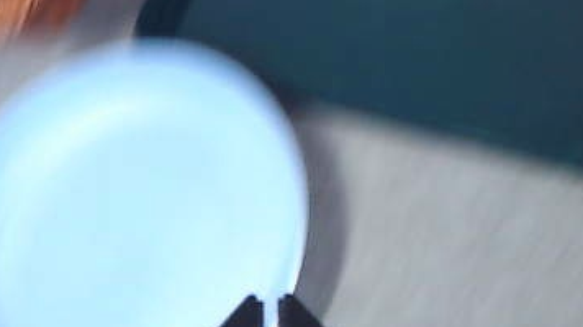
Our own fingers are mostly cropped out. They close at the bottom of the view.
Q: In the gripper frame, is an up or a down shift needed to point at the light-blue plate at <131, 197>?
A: down
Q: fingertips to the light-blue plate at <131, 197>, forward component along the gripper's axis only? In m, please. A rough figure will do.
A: 0.23 meters
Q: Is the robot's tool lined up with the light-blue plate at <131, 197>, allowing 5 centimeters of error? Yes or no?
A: no
